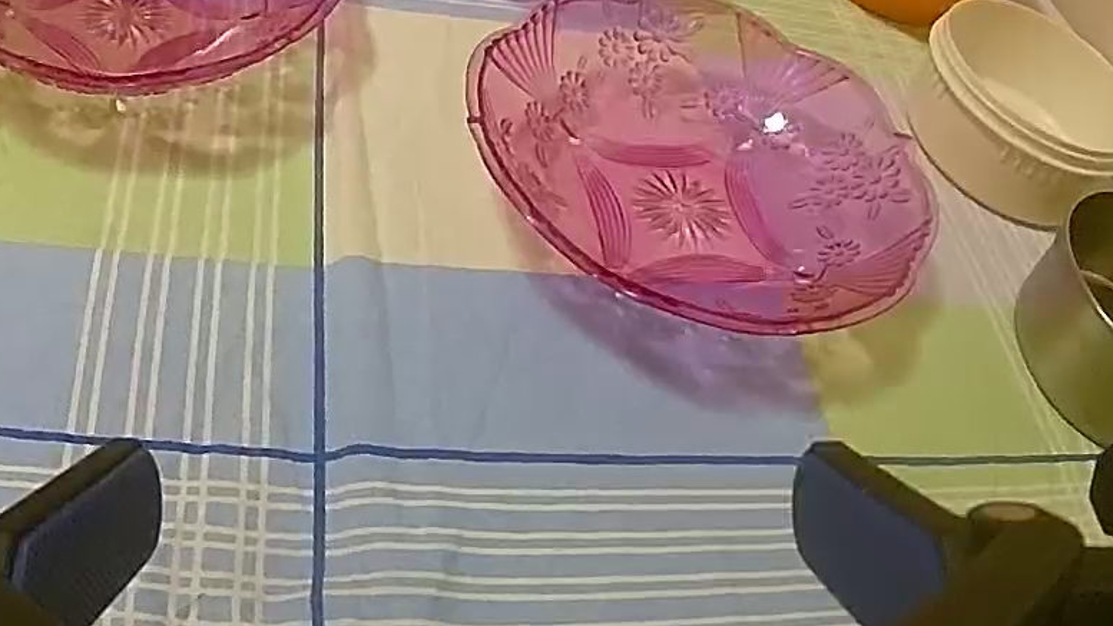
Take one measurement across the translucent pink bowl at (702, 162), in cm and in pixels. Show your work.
Physical size ≈ 18.9 cm
Edge pixels: (486, 41), (914, 282)
Size in the image = √((914 − 486)² + (282 − 41)²) = 491 px
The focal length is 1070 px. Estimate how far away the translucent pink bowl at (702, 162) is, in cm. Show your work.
Depth = focal length × physical size / size in the image = 1070 × 18.9 / 491 = 41.2 cm
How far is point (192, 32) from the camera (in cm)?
44.6
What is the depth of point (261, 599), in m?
0.281
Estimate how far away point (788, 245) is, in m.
0.424
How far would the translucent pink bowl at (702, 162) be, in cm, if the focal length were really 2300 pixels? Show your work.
Depth = focal length × physical size / size in the image = 2300 × 18.9 / 491 = 88.5 cm
